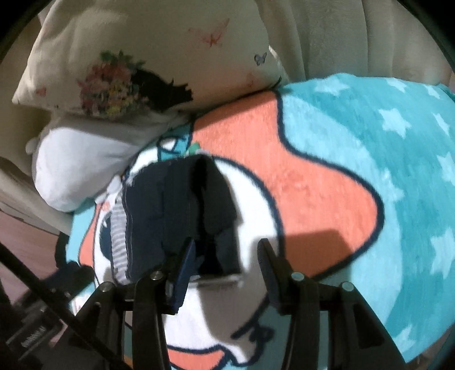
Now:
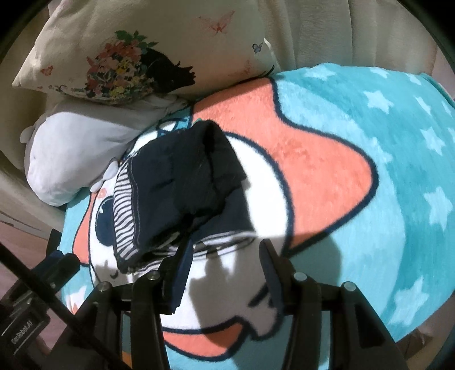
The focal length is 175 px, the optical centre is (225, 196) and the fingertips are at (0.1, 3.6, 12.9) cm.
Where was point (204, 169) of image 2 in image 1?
[193, 209]
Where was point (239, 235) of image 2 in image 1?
[225, 278]
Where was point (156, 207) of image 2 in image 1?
[147, 241]
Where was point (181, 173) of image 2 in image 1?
[170, 211]
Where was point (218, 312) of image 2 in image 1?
[204, 338]
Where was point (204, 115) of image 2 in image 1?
[203, 136]
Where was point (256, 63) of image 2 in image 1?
[260, 76]
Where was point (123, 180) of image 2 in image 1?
[119, 208]
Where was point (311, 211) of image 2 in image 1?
[303, 256]
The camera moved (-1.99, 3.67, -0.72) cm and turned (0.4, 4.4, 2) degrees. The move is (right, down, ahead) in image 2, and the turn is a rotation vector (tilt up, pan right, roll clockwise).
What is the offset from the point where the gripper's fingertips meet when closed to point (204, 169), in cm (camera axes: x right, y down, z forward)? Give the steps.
Same point in image 1: (193, 209)
Lens distortion: small
Without the rotation = (193, 209) rotated by (-0.4, -4.4, -2) degrees = (179, 212)
Parallax in y = 212 - 169 = 43 px
Pixels from centre = 212 - 196 = 16 px
Depth = (focal length * move down - pixels from centre * move ahead) / parallax = (175 * 3.67 - 16 * (-0.72)) / 43 = (642.25 - (-11.52)) / 43 = 653.77 / 43 = 15.2 cm
Right of the camera = (x - centre x) * depth / focal length = (204 - 225) * 15.2 / 175 = -1.8 cm
Down from the camera = (y - centre y) * depth / focal length = (169 - 196) * 15.2 / 175 = -2.3 cm
From the fingertips = (right, down, depth) - fingertips = (-1.8, -2.3, 15.2) - (0.1, 3.6, 12.9) = (-1.9, -5.9, 2.3) cm
Would the fingertips close on that exact spot? no
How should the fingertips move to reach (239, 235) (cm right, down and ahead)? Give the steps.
Same point in image 1: (225, 278)
Lens distortion: too large to triangulate
Depth ~ 14.0 cm
Right of the camera = (x - centre x) * depth / focal length = (239 - 225) * 14.0 / 175 = 1.1 cm
Down from the camera = (y - centre y) * depth / focal length = (235 - 196) * 14.0 / 175 = 3.1 cm
From the fingertips = (right, down, depth) - fingertips = (1.1, 3.1, 14.0) - (0.1, 3.6, 12.9) = (1.0, -0.5, 1.1) cm
Would the fingertips close on that exact spot? maybe
